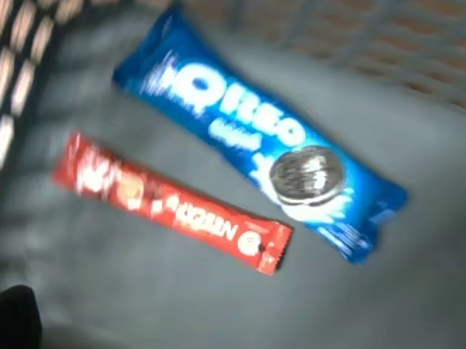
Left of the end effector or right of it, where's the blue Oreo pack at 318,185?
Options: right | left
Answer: right
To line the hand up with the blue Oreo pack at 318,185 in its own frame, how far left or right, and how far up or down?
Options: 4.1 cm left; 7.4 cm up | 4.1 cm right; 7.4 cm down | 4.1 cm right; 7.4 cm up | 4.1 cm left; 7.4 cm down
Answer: 4.1 cm right; 7.4 cm down
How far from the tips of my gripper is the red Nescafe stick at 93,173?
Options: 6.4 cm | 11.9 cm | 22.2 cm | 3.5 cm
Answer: 22.2 cm
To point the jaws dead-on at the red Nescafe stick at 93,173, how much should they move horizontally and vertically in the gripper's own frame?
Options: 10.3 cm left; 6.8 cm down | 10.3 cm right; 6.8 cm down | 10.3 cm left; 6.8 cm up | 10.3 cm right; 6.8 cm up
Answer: 10.3 cm left; 6.8 cm down
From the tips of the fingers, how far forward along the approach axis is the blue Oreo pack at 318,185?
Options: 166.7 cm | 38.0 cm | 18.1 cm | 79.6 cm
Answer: 18.1 cm
